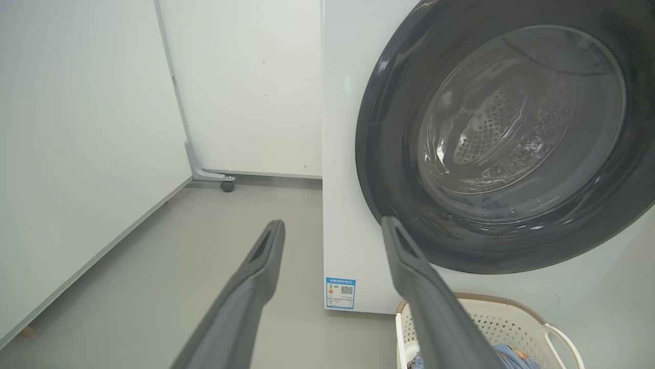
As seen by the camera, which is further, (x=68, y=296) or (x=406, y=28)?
(x=68, y=296)

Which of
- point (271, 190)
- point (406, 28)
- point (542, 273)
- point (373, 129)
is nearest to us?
point (406, 28)

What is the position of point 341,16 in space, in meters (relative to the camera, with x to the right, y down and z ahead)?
(0.016, -0.220, 0.296)

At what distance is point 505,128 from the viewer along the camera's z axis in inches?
15.98

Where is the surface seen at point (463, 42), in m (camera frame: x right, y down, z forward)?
(0.168, -0.195, 0.302)

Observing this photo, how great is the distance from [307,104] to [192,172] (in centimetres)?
57.0

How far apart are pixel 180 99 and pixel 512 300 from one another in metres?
1.151

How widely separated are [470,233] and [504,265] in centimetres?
9.0

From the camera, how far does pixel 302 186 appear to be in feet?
3.770

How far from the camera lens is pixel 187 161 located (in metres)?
1.002

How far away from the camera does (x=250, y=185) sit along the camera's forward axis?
3.831ft

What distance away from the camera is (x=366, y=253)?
505 mm

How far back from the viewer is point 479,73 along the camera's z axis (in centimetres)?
34.9

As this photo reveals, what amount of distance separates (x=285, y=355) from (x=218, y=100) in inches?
32.85

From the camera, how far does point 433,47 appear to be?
29.9 centimetres

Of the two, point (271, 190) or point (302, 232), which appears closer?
point (302, 232)

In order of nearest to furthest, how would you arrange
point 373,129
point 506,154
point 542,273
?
point 373,129 → point 506,154 → point 542,273

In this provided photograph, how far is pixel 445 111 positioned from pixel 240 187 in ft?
3.160

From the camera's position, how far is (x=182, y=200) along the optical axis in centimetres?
105.0

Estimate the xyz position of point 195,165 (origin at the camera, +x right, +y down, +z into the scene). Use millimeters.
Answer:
(-552, -141, 1034)

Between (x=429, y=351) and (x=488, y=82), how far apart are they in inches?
16.54

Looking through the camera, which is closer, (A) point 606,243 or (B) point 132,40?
(A) point 606,243

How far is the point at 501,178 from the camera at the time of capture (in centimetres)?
45.1
